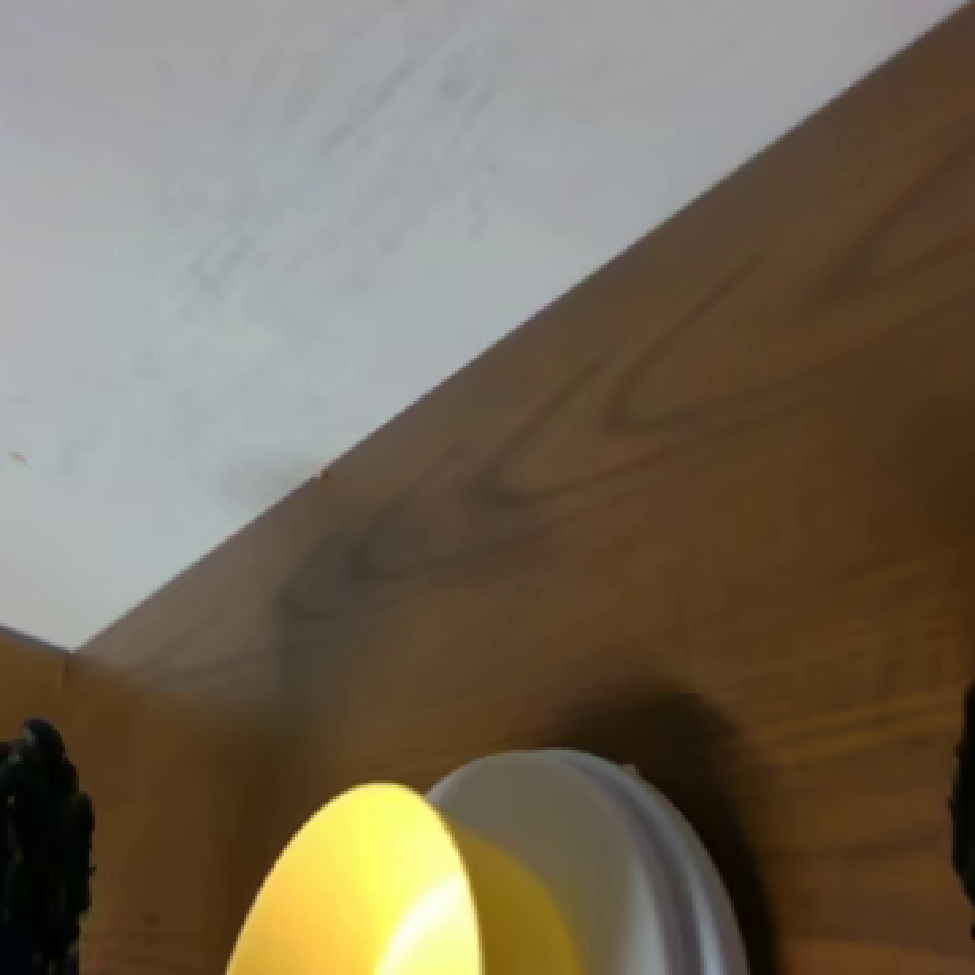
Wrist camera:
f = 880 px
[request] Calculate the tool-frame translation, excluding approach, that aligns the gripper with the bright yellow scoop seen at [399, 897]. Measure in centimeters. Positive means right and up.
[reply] (-2.9, -14.8)
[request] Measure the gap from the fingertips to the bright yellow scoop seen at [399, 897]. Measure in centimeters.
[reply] 18.8
